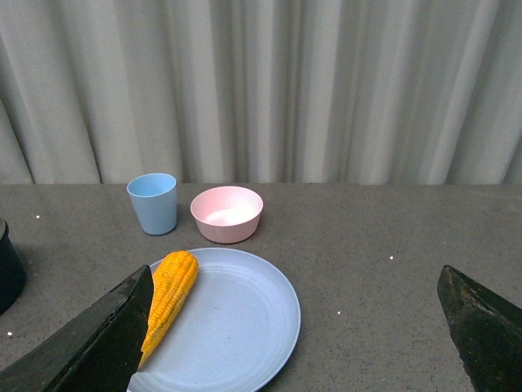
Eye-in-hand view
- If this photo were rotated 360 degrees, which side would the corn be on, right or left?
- left
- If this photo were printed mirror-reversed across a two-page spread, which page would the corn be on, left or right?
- right
